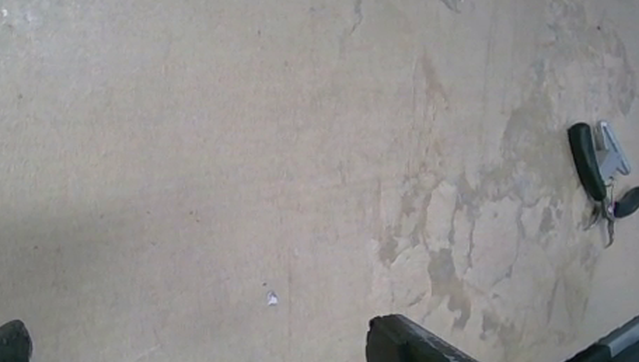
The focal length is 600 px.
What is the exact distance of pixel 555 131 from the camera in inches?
17.92

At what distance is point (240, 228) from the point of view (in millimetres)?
244

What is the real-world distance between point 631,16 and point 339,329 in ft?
1.537

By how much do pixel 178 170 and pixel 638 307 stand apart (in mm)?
436

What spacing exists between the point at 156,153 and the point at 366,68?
13.5 cm

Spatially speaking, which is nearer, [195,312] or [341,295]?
[195,312]

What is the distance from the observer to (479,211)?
37.2 cm

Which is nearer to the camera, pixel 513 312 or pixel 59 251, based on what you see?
pixel 59 251

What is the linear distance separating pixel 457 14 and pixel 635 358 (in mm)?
289

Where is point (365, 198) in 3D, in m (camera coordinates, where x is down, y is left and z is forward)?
(0.009, -0.021, 0.301)

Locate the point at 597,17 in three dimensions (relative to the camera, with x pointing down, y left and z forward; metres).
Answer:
(-0.132, -0.225, 0.538)

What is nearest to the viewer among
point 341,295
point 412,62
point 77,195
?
point 77,195

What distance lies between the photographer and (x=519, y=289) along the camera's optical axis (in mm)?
391

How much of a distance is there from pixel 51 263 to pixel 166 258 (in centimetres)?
4.4

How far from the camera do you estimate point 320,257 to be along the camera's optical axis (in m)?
0.274

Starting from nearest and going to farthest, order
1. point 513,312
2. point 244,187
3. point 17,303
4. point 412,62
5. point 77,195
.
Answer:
point 17,303
point 77,195
point 244,187
point 412,62
point 513,312

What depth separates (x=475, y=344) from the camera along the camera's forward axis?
35.0 centimetres

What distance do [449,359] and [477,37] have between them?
32.0 cm

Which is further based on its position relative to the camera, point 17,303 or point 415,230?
point 415,230

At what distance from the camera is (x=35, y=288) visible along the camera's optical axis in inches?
7.17

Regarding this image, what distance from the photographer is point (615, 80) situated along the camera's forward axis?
1.799ft

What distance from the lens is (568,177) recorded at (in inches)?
18.08

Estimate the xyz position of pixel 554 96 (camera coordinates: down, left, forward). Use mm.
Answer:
(-60, -166, 463)
